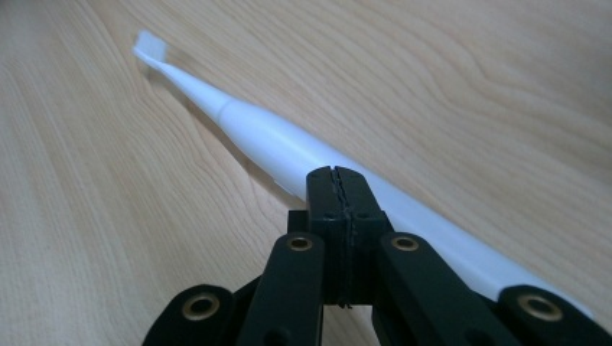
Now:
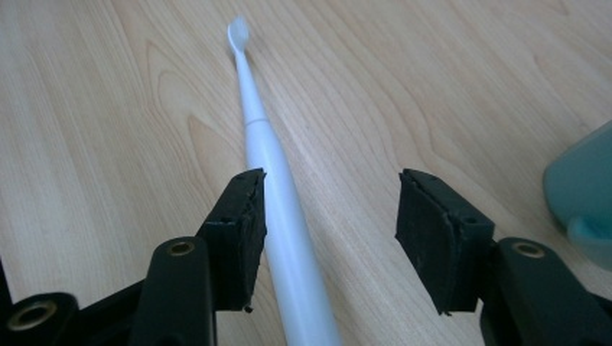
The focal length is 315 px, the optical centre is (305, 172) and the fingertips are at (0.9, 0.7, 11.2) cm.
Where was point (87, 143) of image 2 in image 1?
[70, 146]
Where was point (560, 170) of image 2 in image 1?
out of view
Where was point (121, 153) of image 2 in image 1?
[111, 149]
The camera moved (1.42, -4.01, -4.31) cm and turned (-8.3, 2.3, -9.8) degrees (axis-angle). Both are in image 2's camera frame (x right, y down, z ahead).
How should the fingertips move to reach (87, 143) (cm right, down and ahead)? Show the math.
In image 1: (70, 146)
Lens distortion: small
Corrected for the turn = (70, 146) rotated by (8.3, -2.3, 9.8) degrees = (54, 54)
Disparity in y = 54 - 143 = -89 px
Pixels from centre = 54 - 172 = -118 px
Depth = (focal length * move down - pixels from centre * move ahead) / disparity = (315 * (-4.01) - (-118) * (-4.31)) / (-89) = (-1263.15 - 508.58) / (-89) = -1771.73 / (-89) = 19.9 cm
Right of the camera = (x - centre x) * depth / focal length = (87 - 305) * 19.9 / 315 = -13.8 cm
Down from the camera = (y - centre y) * depth / focal length = (143 - 172) * 19.9 / 315 = -1.8 cm
Offset = (right, down, depth) - fingertips = (-13.8, -1.8, 19.9) - (0.9, 0.7, 11.2) = (-14.7, -2.5, 8.7) cm
Is that point where the fingertips would close? no
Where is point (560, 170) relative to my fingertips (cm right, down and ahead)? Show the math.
In image 1: out of view, so can't triangulate
Depth ~ 17.7 cm
Right of the camera ~ 14.5 cm
Down from the camera ~ -0.1 cm
Offset = (right, down, depth) - fingertips = (14.5, -0.1, 17.7) - (0.9, 0.7, 11.2) = (13.6, -0.8, 6.5) cm
Is that point where the fingertips would close? no
